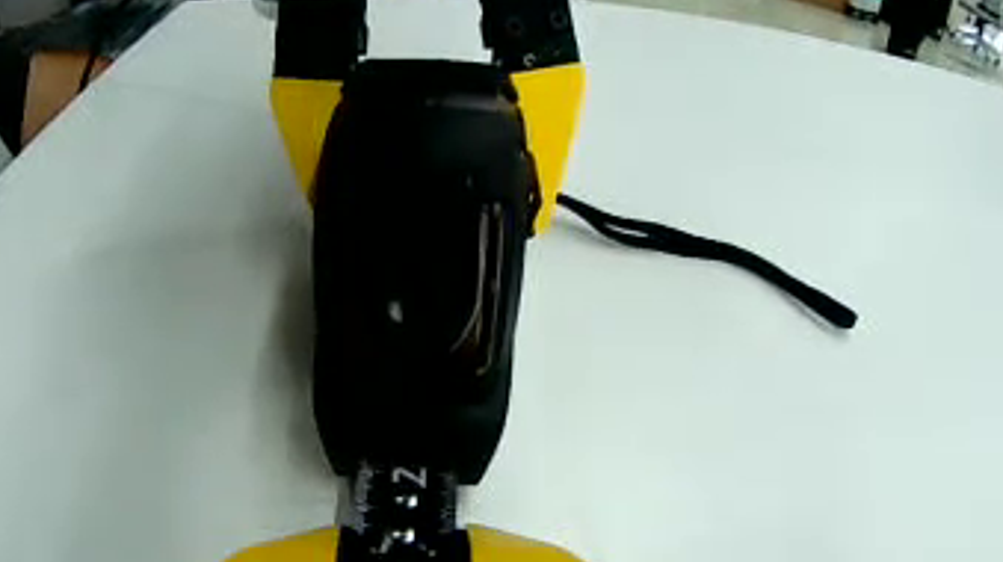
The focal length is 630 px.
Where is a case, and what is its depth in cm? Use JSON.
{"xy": [421, 249], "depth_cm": 11.7}
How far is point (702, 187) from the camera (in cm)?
25.9
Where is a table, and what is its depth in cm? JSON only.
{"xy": [788, 513], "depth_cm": 13.5}
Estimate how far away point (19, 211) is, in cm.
23.7
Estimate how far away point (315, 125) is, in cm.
15.8
